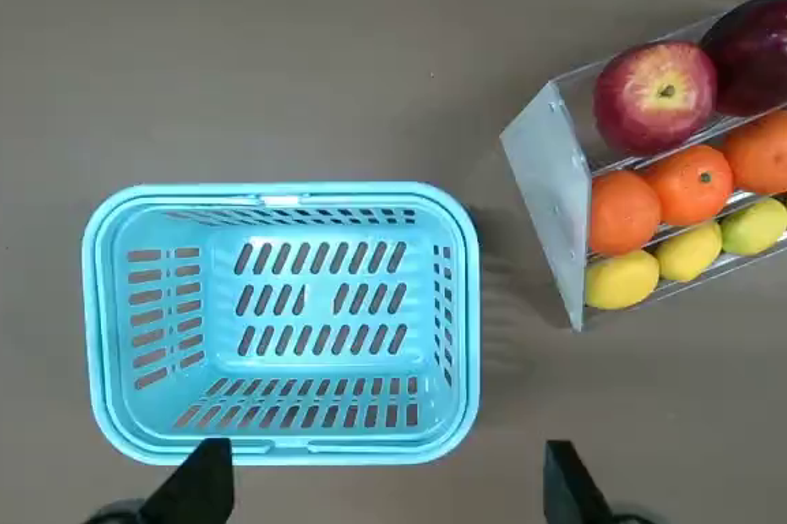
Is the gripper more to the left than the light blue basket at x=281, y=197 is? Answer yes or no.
No
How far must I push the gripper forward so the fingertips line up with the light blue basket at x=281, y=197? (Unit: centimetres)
28 centimeters
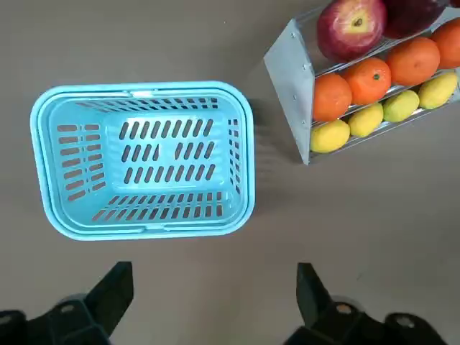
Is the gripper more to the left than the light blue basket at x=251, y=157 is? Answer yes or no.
Yes
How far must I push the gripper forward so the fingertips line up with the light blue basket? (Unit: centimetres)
27 centimeters
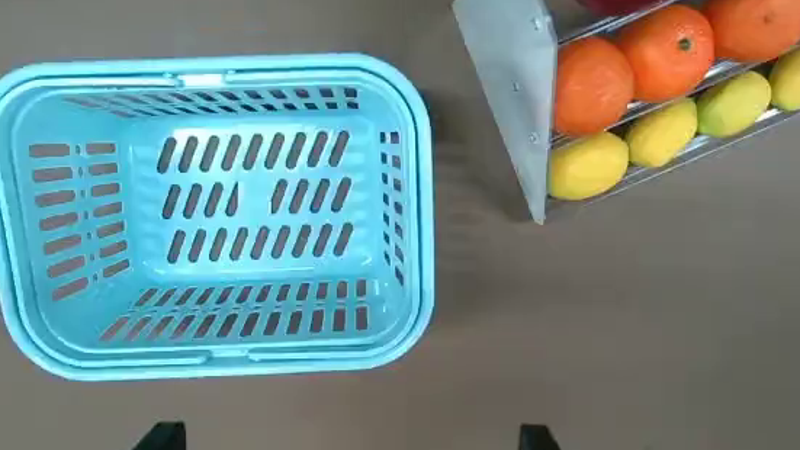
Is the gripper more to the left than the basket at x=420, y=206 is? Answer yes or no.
Yes
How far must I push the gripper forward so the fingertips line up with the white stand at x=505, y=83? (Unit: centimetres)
36 centimeters
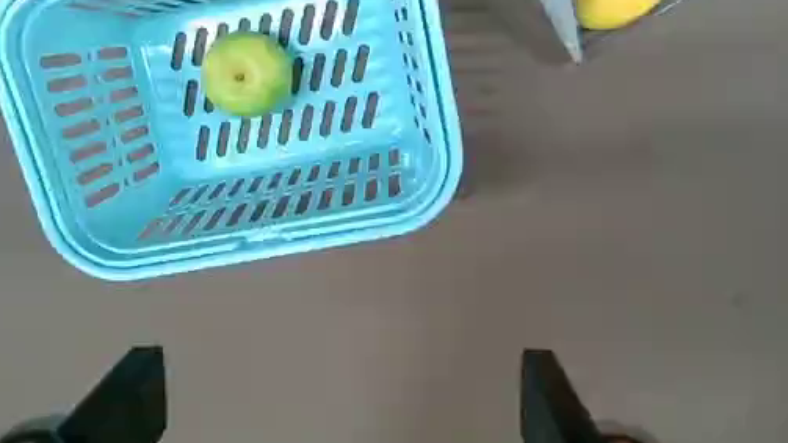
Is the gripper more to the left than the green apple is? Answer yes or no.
No
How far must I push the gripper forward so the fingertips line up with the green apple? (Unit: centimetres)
40 centimeters
